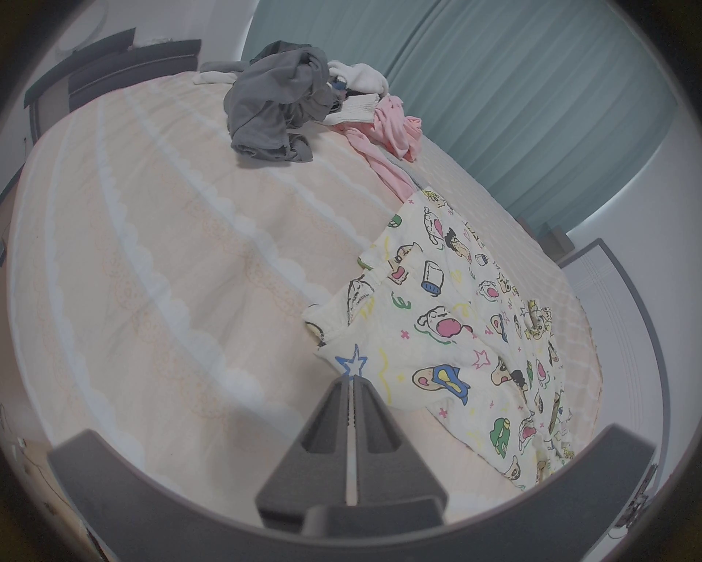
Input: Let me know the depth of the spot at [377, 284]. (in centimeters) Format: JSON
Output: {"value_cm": 14.7}
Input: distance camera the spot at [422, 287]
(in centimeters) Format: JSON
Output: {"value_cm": 16.4}
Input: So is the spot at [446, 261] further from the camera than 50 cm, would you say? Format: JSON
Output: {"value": false}
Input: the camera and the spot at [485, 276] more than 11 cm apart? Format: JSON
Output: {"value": true}
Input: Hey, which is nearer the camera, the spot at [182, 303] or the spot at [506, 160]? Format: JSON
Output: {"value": "spot at [182, 303]"}
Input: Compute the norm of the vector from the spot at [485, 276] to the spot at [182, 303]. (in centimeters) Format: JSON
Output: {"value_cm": 37.0}
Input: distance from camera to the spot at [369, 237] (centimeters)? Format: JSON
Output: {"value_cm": 19.0}
